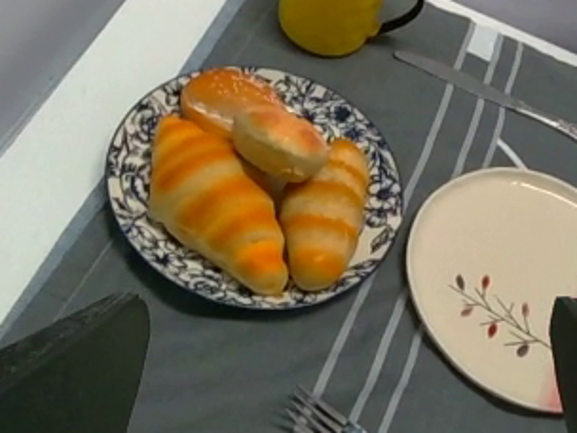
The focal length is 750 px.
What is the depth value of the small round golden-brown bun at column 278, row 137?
Approx. 19.4 inches
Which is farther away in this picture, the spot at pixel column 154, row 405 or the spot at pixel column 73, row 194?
The spot at pixel column 73, row 194
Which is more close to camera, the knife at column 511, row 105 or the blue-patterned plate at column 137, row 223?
The blue-patterned plate
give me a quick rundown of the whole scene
It's a table setting on a grey cloth with pale stripes. A patterned plate holds some bread, with a cream plate beside it, a yellow mug behind and some cutlery around. Dark gripper fingers show at the left and right edges.
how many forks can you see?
There is one fork in view.
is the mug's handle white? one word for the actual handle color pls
Black
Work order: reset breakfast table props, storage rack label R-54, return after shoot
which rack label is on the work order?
Rack label R-54
